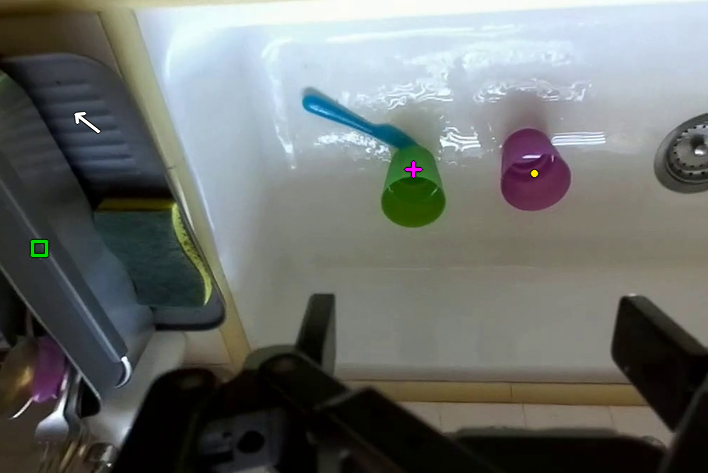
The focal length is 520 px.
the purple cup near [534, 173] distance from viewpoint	585 mm.
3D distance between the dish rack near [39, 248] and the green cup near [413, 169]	386 mm.
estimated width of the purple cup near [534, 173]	73 mm.
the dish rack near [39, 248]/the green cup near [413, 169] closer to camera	The dish rack.
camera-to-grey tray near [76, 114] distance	424 mm.
